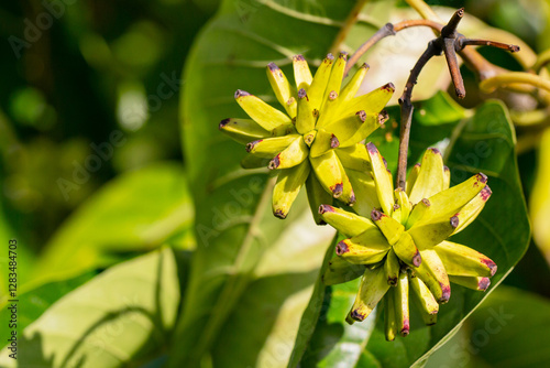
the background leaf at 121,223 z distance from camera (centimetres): 54
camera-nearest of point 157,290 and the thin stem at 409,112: thin stem at 409,112
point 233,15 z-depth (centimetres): 39
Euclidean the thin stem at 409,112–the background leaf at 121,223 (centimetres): 27
